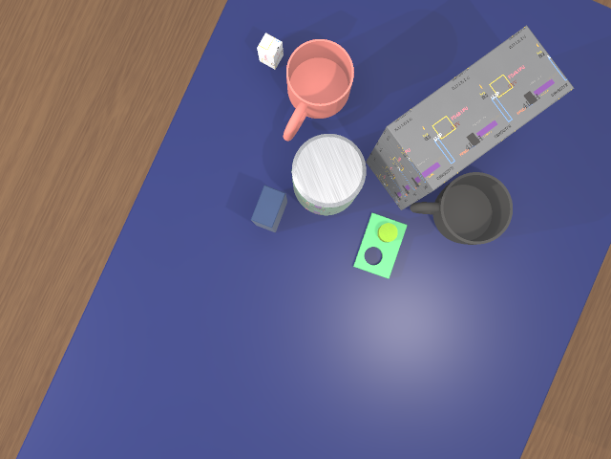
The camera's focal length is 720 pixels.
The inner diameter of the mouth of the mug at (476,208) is 7.0cm.
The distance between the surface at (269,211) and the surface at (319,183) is 5.9cm.
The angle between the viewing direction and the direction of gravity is 3 deg.
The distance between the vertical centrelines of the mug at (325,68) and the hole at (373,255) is 20.2cm.
